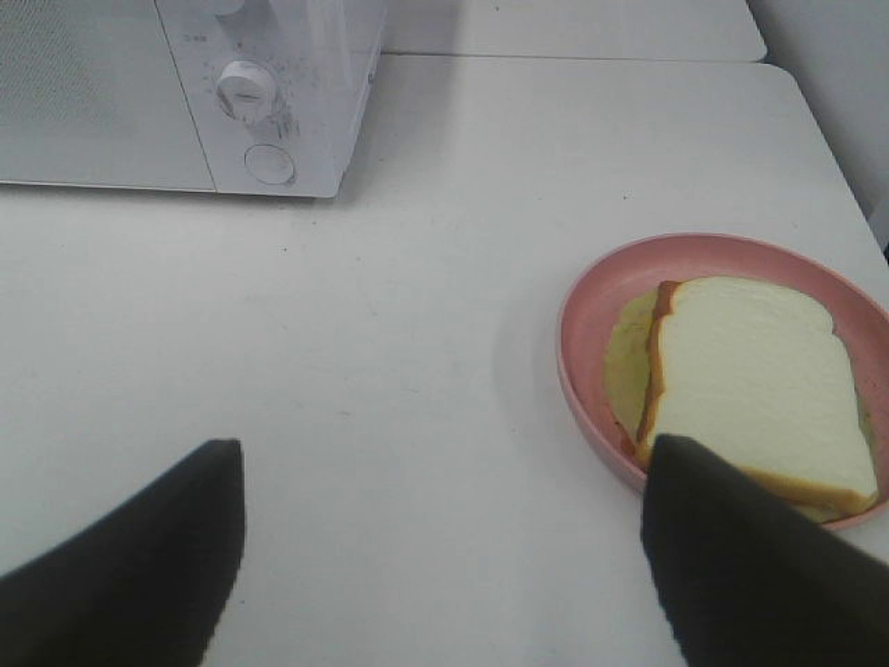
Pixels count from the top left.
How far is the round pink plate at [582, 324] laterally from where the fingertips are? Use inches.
3.7 inches to the right.
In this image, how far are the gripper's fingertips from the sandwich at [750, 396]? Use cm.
28.9 centimetres.
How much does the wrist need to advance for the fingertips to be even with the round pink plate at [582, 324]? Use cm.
30.1 centimetres.
